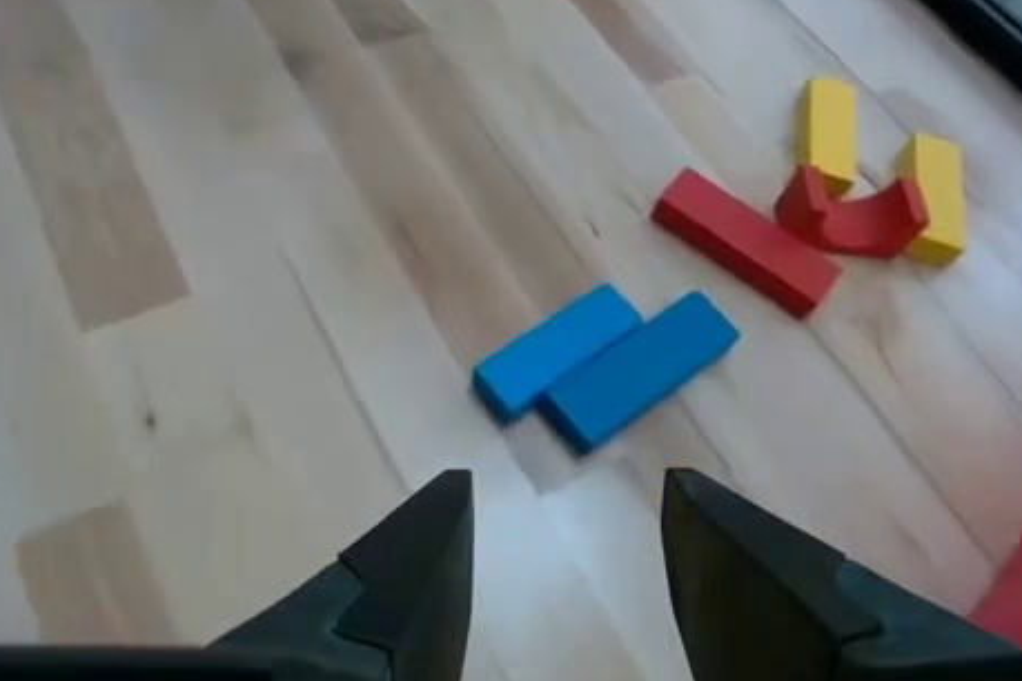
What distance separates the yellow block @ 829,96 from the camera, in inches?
approx. 15.6 in
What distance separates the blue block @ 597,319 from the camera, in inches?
approx. 12.2 in
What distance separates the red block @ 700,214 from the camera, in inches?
approx. 13.6 in
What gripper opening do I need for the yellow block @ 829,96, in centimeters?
approx. 3.1 cm
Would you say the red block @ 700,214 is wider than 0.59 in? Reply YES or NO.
YES
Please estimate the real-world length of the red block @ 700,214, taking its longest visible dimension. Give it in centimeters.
approx. 8.8 cm
